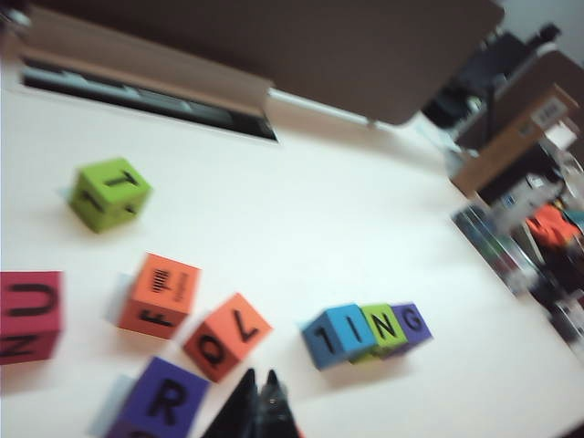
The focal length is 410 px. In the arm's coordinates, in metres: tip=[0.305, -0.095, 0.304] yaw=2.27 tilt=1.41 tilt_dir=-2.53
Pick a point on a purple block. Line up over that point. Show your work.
Purple block: pixel (162, 401)
Spot straight below the gripper: below the picture
Error right in the picture ≈ 0.013 m
Error up in the picture ≈ 0.099 m
Picture right, in the arm's axes = (cos(yaw), sin(yaw)) = (cos(2.27), sin(2.27)) = (-0.644, 0.765)
Picture up, in the arm's axes = (-sin(yaw), cos(yaw)) = (-0.765, -0.644)
Move = error right · picture right + error up · picture up = 0.013 · (-0.644, 0.765) + 0.099 · (-0.765, -0.644) = (-0.084, -0.054) m
Target = tip + move = (0.305, -0.095) + (-0.084, -0.054) = (0.221, -0.149) m
Length of the move = √((-0.084)² + (-0.054)²) = 0.100 m
Lined up already (within 0.02 m)? 0.100 ≥ 0.02, so no
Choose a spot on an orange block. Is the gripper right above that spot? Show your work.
Orange block: pixel (162, 291)
Spot straight below the gripper: below the picture
Error right in the picture ≈ -0.013 m
Error up in the picture ≈ 0.189 m
Picture right, in the arm's axes = (cos(yaw), sin(yaw)) = (cos(2.27), sin(2.27)) = (-0.644, 0.765)
Picture up, in the arm's axes = (-sin(yaw), cos(yaw)) = (-0.765, -0.644)
Move = error right · picture right + error up · picture up = -0.013 · (-0.644, 0.765) + 0.189 · (-0.765, -0.644) = (-0.136, -0.132) m
Target = tip + move = (0.305, -0.095) + (-0.136, -0.132) = (0.169, -0.227) m
Length of the move = √((-0.136)² + (-0.132)²) = 0.190 m
Lined up (within 0.02 m)? 0.190 ≥ 0.02, so no
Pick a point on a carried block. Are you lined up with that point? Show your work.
Carried block: pixel (31, 294)
Spot straight below the gripper: below the picture
Error right in the picture ≈ -0.100 m
Error up in the picture ≈ 0.148 m
Picture right, in the arm's axes = (cos(yaw), sin(yaw)) = (cos(2.27), sin(2.27)) = (-0.644, 0.765)
Picture up, in the arm's axes = (-sin(yaw), cos(yaw)) = (-0.765, -0.644)
Move = error right · picture right + error up · picture up = -0.100 · (-0.644, 0.765) + 0.148 · (-0.765, -0.644) = (-0.049, -0.172) m
Target = tip + move = (0.305, -0.095) + (-0.049, -0.172) = (0.256, -0.267) m
Length of the move = √((-0.049)² + (-0.172)²) = 0.179 m
Lined up (within 0.02 m)? 0.179 ≥ 0.02, so no
